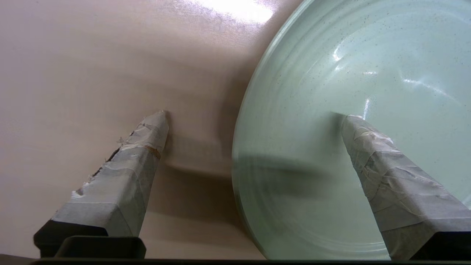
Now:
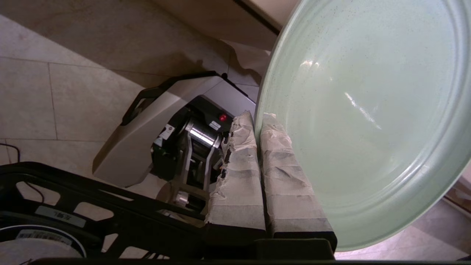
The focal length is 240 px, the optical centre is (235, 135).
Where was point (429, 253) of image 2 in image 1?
out of view
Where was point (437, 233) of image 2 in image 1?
out of view
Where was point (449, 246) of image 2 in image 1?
out of view
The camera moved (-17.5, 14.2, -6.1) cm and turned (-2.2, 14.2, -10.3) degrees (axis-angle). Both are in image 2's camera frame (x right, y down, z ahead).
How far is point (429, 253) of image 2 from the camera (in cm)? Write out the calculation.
Same point in image 1: out of view, so can't triangulate
Estimated depth ≈ 222.5 cm
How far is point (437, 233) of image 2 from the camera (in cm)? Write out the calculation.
Same point in image 1: out of view, so can't triangulate
Estimated depth ≈ 209.7 cm
